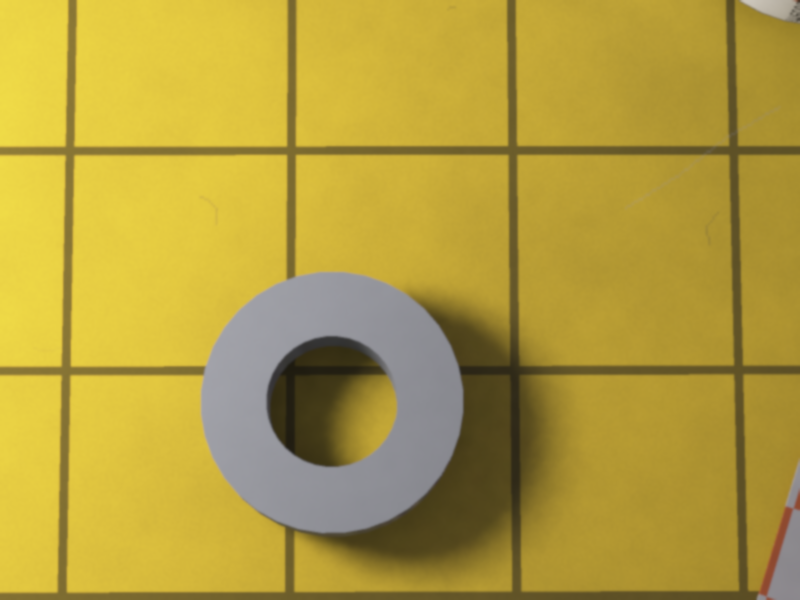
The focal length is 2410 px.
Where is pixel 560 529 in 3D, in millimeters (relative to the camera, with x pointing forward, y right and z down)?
(599, 40, 57)

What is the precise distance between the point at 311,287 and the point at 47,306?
0.07m

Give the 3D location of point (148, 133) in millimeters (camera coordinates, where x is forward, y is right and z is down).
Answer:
(613, -64, -42)

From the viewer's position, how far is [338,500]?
1.905 ft

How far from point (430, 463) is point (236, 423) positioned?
0.05 m

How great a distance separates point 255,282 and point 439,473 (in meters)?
0.07

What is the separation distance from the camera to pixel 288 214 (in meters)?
0.61

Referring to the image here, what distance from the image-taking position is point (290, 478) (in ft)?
1.91

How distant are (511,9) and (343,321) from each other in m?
0.10

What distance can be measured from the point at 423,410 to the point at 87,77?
12.3 centimetres

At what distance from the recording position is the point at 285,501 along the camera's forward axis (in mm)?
581

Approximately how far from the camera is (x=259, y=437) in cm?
58.3

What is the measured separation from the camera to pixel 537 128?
2.014 ft

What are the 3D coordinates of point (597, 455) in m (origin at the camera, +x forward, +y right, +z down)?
(0.602, 0.049, 0.039)

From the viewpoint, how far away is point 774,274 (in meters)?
0.61

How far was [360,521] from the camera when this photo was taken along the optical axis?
580mm

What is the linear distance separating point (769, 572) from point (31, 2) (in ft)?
0.78

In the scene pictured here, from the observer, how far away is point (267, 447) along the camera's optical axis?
0.58 meters
